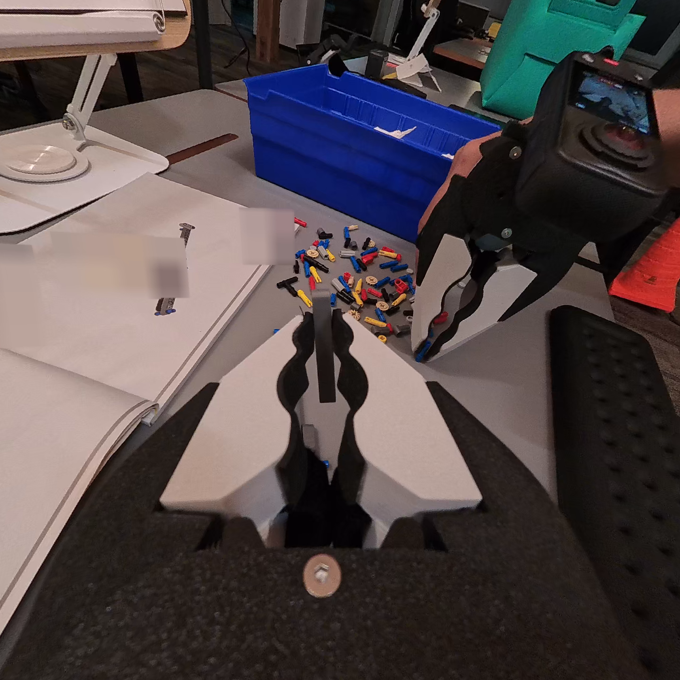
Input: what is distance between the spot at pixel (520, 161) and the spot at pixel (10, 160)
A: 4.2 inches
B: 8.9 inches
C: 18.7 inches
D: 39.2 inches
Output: C
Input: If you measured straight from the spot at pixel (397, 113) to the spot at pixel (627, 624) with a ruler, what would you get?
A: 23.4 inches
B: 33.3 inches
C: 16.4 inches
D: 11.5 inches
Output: A
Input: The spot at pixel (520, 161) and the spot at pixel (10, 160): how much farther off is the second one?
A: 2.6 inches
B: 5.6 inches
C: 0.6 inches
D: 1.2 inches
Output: B
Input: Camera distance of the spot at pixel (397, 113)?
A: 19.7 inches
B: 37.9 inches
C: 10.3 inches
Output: A
